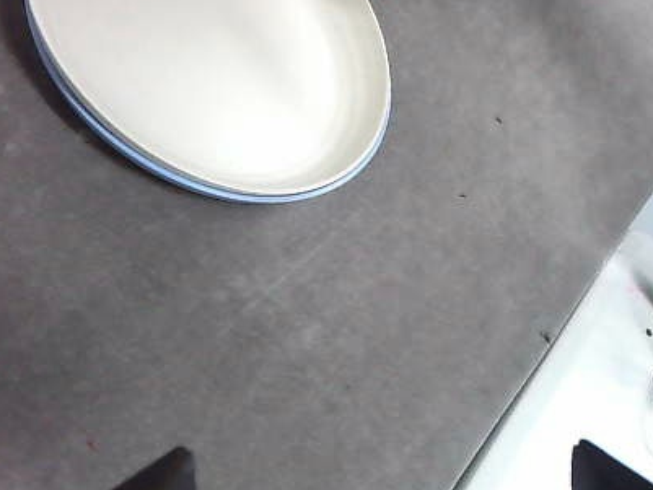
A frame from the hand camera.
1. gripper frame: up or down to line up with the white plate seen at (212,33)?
Up.
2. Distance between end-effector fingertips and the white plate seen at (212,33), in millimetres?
356 millimetres.
